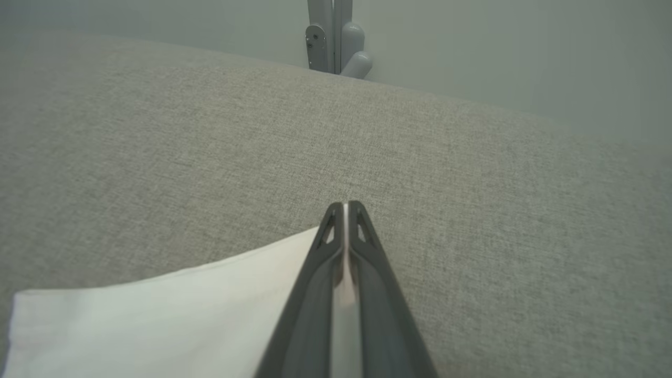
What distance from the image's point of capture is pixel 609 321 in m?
0.10

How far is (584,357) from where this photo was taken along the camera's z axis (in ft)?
0.30

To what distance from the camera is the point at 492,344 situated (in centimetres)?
9.4

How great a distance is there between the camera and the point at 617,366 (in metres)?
0.09

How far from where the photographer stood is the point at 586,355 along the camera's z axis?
9.2 centimetres

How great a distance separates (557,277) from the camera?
0.10 meters

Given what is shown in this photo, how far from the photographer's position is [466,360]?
0.09 metres

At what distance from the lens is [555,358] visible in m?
0.09
